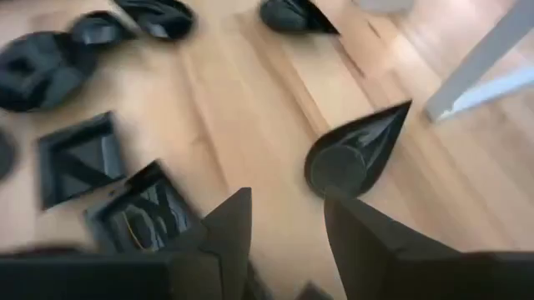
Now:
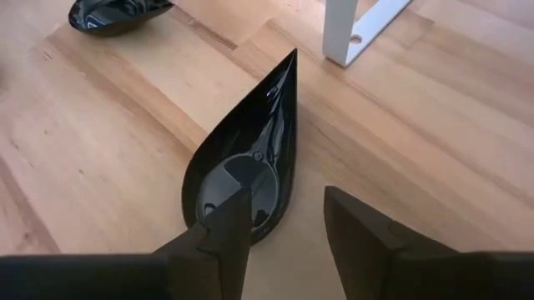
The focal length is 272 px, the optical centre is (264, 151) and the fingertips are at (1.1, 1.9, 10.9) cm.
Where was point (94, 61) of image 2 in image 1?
[263, 44]
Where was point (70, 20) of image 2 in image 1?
[259, 11]
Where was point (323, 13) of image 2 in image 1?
[438, 85]
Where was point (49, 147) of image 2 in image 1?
[222, 89]
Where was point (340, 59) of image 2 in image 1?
[432, 116]
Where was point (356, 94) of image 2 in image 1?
[433, 142]
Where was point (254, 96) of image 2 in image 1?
[369, 119]
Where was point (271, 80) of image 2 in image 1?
[384, 114]
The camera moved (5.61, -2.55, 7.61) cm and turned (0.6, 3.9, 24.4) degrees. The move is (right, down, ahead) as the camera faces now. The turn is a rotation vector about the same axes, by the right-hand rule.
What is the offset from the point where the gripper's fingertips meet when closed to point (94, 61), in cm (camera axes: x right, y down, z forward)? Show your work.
Same point in image 1: (263, 44)
Lens distortion: small
Corrected for the turn = (263, 44) rotated by (-0.6, -3.9, -24.4) degrees = (201, 60)
Disparity in x = 201 - 94 = 107 px
Pixels from centre = 201 - 264 = -63 px
Depth = (focal length * move right - pixels from centre * move ahead) / disparity = (272 * 5.61 - (-63) * 7.61) / 107 = (1525.92 - (-479.43)) / 107 = 2005.35 / 107 = 18.7 cm
Right of the camera ≈ -11.8 cm
Down from the camera ≈ -6.4 cm
Offset = (right, down, depth) - fingertips = (-11.8, -6.4, 18.7) - (1.1, 1.9, 10.9) = (-12.9, -8.3, 7.8) cm
Between the fingers? no
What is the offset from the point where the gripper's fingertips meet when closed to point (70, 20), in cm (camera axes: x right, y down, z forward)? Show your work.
Same point in image 1: (259, 11)
Lens distortion: small
Corrected for the turn = (259, 11) rotated by (-0.6, -3.9, -24.4) degrees = (184, 32)
Disparity in x = 184 - 70 = 114 px
Pixels from centre = 184 - 264 = -80 px
Depth = (focal length * move right - pixels from centre * move ahead) / disparity = (272 * 5.61 - (-80) * 7.61) / 114 = (1525.92 - (-608.8)) / 114 = 2134.72 / 114 = 18.7 cm
Right of the camera ≈ -13.5 cm
Down from the camera ≈ -9.2 cm
Offset = (right, down, depth) - fingertips = (-13.5, -9.2, 18.7) - (1.1, 1.9, 10.9) = (-14.6, -11.1, 7.8) cm
Between the fingers? no
